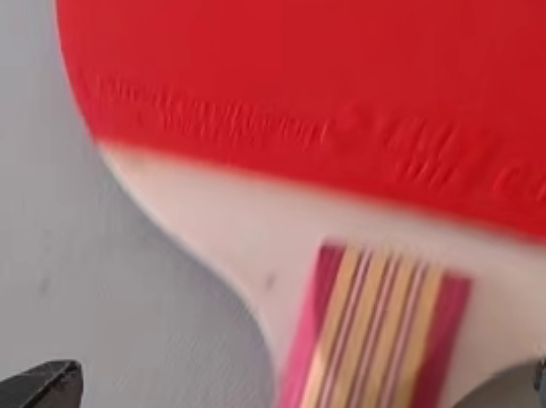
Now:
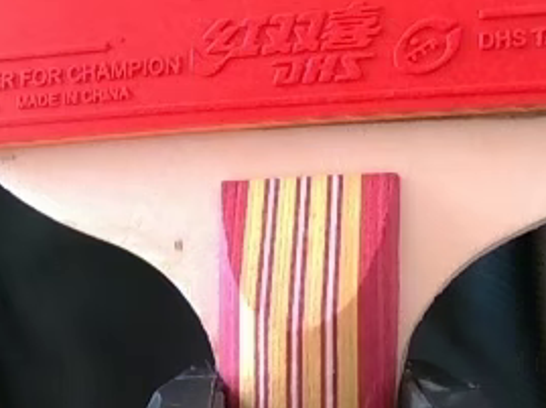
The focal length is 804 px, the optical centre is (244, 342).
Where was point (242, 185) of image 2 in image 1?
moved
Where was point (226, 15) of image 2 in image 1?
moved
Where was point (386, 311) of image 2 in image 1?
moved
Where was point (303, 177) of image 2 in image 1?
moved
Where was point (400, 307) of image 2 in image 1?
moved
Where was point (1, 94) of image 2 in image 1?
moved
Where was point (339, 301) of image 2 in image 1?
moved
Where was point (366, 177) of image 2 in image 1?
moved
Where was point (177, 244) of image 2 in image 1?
moved
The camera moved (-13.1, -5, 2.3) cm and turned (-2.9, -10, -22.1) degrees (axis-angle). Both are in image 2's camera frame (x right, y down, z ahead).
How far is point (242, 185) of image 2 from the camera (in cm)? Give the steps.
Match in image 1: it moved, so can't triangulate
Estimated depth: about 11.7 cm
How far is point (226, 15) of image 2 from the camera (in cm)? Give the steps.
Match in image 1: it moved, so can't triangulate
Estimated depth: about 11.6 cm
